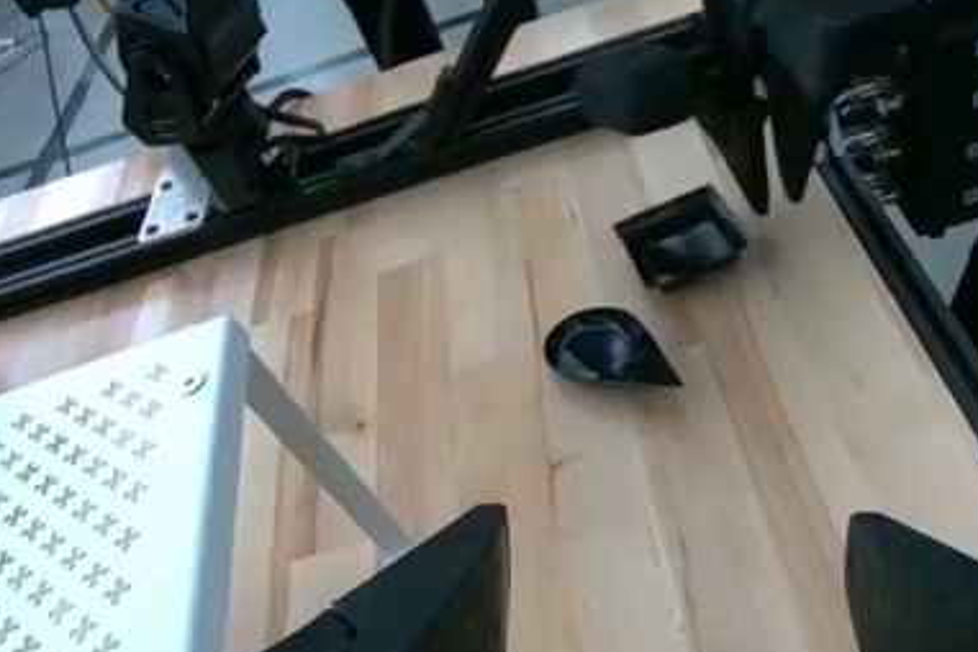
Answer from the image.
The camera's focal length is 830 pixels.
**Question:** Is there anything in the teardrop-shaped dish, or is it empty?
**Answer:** It looks empty

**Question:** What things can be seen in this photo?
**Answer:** Two small black dishes, a white perforated stand, robot arms, black rails, a wooden tabletop

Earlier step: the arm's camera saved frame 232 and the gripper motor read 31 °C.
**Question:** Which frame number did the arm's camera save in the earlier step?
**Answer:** The arm's camera saved frame 232.

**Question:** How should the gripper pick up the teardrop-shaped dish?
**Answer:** Grip it gently by its rim and keep it level while lifting.

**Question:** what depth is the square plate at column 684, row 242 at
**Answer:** 457 mm

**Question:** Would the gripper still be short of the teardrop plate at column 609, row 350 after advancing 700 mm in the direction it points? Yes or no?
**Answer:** no

